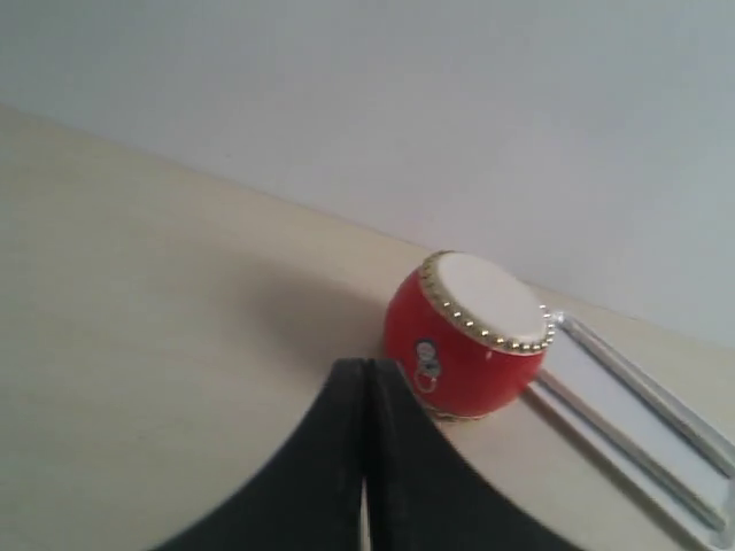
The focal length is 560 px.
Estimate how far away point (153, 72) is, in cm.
59.5
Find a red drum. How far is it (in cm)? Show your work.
Position in the image: (467, 332)
Opposite edges: (407, 277), (521, 391)
Size in the image = √((521 - 407)² + (391 - 277)²) = 161 px
Physical size ≈ 13.3 cm
Depth = focal length × physical size / size in the image = 560 × 13.3 / 161 = 46.3 cm
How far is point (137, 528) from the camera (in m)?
0.324
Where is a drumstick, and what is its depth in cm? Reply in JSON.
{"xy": [644, 459], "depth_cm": 56.7}
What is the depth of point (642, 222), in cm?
72.1
